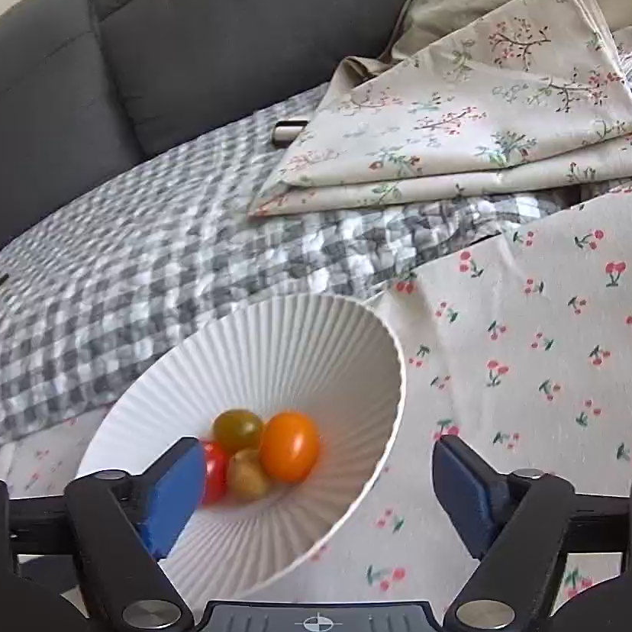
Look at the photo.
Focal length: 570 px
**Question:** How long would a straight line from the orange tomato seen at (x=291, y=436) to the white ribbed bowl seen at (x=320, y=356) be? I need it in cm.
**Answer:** 6.4 cm

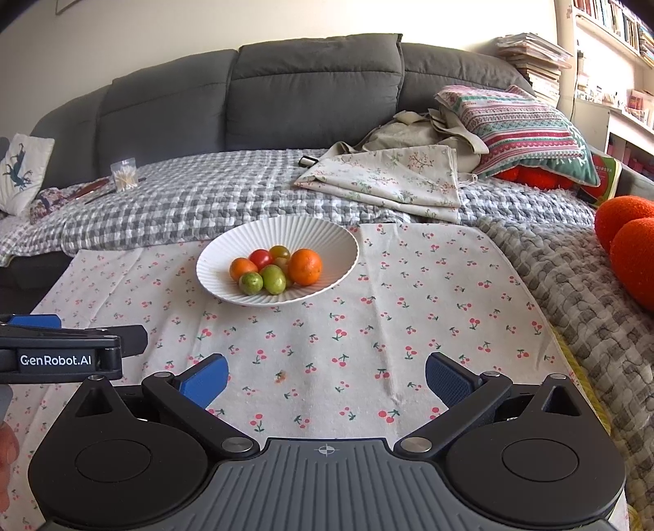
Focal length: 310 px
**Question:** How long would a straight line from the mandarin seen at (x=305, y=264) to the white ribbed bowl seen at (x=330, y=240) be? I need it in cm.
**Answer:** 10.0 cm

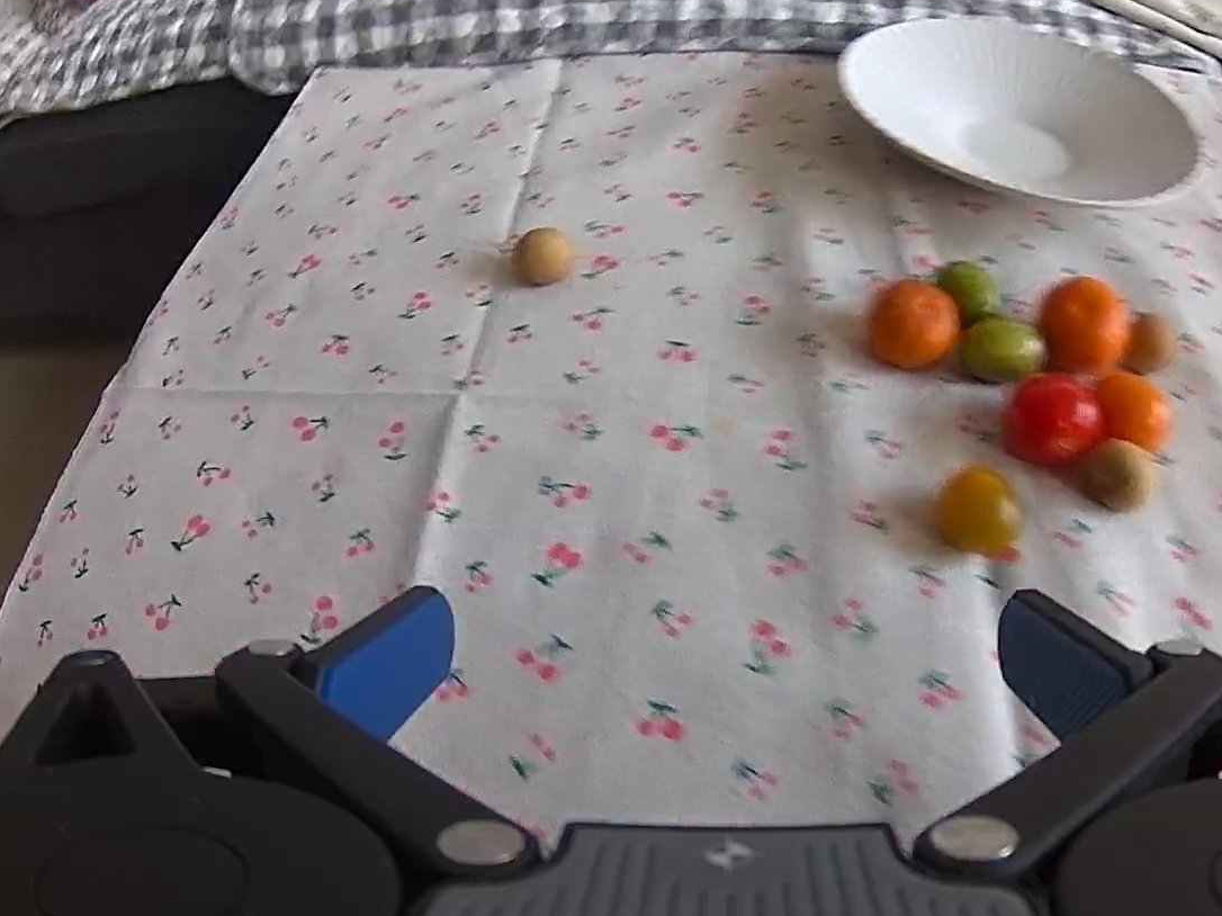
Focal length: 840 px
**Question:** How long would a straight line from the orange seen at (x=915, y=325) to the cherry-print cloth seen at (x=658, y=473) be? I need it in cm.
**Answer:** 11.7 cm

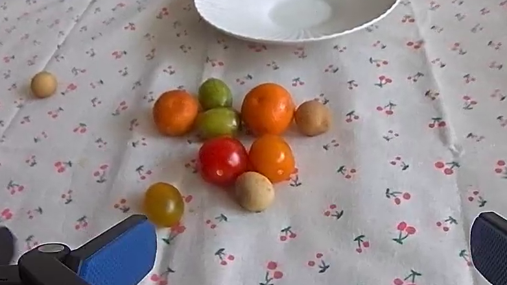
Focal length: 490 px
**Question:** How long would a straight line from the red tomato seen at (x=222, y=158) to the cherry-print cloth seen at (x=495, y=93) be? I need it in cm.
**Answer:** 24.0 cm

